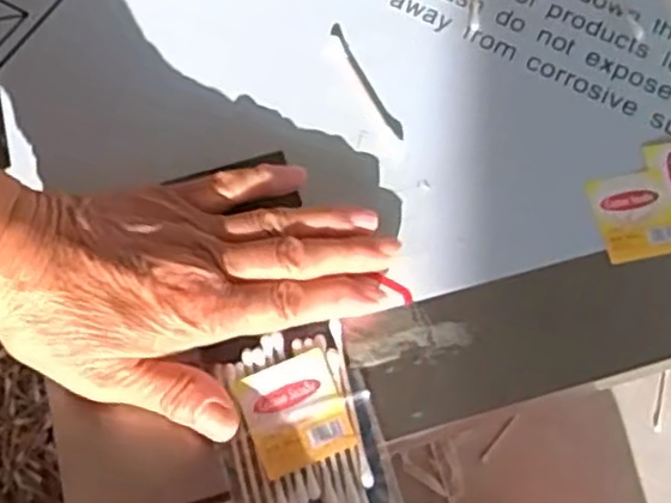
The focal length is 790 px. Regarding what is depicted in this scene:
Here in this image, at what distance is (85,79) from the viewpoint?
39.4cm

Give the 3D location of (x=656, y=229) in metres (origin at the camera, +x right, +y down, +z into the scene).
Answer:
(0.152, -0.011, 0.369)

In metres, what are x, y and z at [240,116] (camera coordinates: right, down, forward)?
(-0.047, -0.066, 0.390)

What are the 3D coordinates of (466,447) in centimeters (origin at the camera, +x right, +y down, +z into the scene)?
(13.0, 19.4, 77.5)

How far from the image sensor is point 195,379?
0.312 metres

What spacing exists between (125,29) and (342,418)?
227mm

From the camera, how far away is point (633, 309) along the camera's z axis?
352 mm

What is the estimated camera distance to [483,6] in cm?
41.8

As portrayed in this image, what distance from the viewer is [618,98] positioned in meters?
0.399

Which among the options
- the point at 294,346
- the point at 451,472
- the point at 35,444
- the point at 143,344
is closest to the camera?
the point at 143,344

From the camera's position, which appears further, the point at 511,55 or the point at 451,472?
the point at 451,472

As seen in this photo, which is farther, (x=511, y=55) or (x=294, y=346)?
(x=511, y=55)

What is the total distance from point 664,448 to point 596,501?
9.1cm

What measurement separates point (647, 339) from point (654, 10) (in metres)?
0.188

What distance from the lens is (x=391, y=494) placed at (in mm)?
319

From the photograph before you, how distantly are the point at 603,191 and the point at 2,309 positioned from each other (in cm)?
27.0

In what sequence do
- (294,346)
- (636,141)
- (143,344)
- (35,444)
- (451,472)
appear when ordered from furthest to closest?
(451,472) > (35,444) > (636,141) > (294,346) > (143,344)

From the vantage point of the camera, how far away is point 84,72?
0.395 m

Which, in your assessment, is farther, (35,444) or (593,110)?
(35,444)

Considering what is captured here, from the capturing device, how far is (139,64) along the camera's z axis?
1.312 ft

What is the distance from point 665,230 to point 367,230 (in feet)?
0.471

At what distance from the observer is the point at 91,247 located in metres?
0.314

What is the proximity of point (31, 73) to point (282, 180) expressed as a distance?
0.138 m
